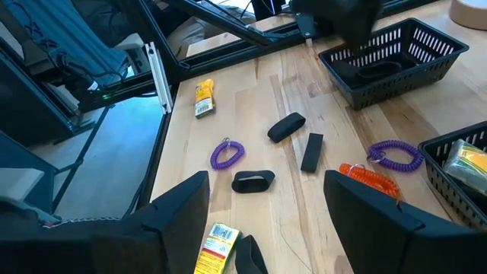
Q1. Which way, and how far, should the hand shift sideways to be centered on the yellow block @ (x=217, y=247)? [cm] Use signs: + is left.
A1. +4.5

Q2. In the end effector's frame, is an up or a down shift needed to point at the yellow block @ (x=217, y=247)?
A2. down

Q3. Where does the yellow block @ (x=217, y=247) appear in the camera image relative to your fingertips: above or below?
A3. below

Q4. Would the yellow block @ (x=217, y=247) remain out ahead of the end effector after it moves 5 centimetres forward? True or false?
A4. true

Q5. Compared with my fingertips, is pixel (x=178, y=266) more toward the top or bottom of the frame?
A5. bottom

